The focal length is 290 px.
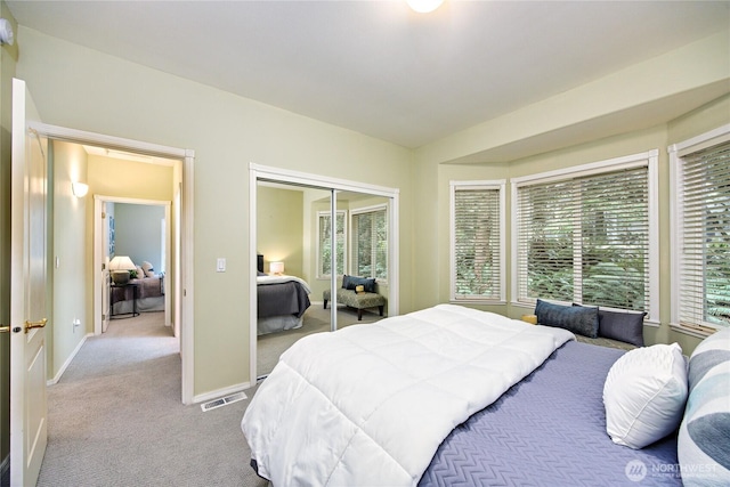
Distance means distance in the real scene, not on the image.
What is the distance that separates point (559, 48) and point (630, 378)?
2176 millimetres

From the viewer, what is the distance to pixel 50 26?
1890mm

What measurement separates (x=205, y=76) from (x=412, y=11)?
1.76 meters

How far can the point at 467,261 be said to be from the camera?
152 inches

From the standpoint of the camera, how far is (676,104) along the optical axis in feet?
7.36

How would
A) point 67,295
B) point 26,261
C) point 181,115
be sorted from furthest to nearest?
1. point 67,295
2. point 181,115
3. point 26,261

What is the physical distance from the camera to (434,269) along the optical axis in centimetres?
393

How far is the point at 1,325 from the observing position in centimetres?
162

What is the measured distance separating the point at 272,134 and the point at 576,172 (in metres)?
3.25

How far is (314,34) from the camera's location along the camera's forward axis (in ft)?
6.38

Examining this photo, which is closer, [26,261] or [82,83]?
[26,261]

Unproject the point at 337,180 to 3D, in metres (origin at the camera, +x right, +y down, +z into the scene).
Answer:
(-0.33, -0.74, 3.42)

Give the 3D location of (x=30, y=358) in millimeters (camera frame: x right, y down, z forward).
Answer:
(-1717, 591, 1496)

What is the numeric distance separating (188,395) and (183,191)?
175 cm

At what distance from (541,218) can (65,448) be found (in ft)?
15.4

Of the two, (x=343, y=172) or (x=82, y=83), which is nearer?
(x=82, y=83)

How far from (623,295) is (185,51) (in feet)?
14.3

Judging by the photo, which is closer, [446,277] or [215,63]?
[215,63]

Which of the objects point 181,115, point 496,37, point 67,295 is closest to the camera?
point 496,37

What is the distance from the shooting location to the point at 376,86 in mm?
2561

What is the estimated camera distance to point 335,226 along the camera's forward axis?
3604 millimetres

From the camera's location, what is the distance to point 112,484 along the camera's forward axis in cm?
165

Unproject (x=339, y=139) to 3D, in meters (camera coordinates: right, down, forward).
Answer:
(-0.30, -1.23, 3.46)
